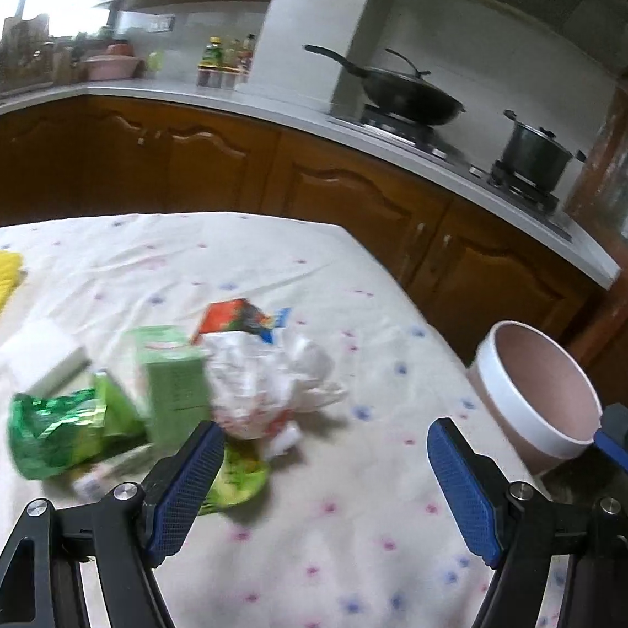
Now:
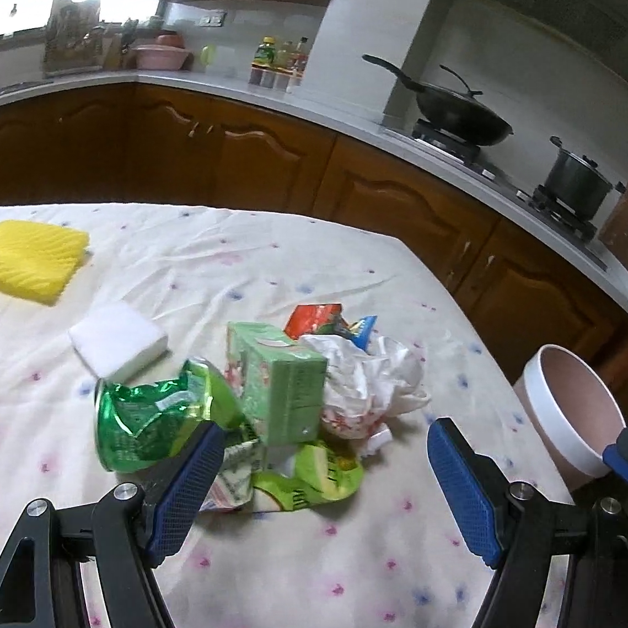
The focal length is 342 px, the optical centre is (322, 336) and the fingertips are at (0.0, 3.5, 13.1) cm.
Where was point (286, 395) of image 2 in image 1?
[165, 397]
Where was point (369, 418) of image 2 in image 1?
[259, 416]
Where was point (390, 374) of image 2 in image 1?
[289, 368]
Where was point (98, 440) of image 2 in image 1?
[13, 452]
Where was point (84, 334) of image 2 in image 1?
[10, 352]
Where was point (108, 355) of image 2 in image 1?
[33, 370]
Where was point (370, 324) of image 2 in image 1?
[283, 316]
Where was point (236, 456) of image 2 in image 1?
[131, 460]
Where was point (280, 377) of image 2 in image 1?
[156, 379]
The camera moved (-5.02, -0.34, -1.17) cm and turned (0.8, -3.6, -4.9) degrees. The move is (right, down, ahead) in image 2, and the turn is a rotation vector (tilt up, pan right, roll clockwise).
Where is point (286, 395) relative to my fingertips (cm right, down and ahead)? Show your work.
In image 1: (165, 397)
Lens distortion: too large to triangulate
Estimated depth: about 16.7 cm
Right of the camera = (x - centre x) * depth / focal length = (286 - 322) * 16.7 / 342 = -1.8 cm
Down from the camera = (y - centre y) * depth / focal length = (395 - 336) * 16.7 / 342 = 2.9 cm
Offset = (right, down, depth) - fingertips = (-1.8, 2.9, 16.7) - (0.0, 3.5, 13.1) = (-1.8, -0.6, 3.6) cm
Between the fingers? no
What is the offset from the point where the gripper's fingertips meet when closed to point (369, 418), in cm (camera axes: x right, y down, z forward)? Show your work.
In image 1: (259, 416)
Lens distortion: small
Corrected for the turn = (259, 416) rotated by (-0.8, 3.6, 4.9) degrees = (274, 415)
Parallax in x = 274 - 369 = -95 px
Pixels from centre = 274 - 322 = -48 px
Depth = (focal length * move right - pixels from centre * move ahead) / parallax = (342 * (-5.02) - (-48) * (-1.17)) / (-95) = (-1716.84 - 56.16) / (-95) = -1773 / (-95) = 18.7 cm
Right of the camera = (x - centre x) * depth / focal length = (369 - 322) * 18.7 / 342 = 2.6 cm
Down from the camera = (y - centre y) * depth / focal length = (418 - 336) * 18.7 / 342 = 4.5 cm
Offset = (right, down, depth) - fingertips = (2.6, 4.5, 18.7) - (0.0, 3.5, 13.1) = (2.6, 1.0, 5.6) cm
Between the fingers? no
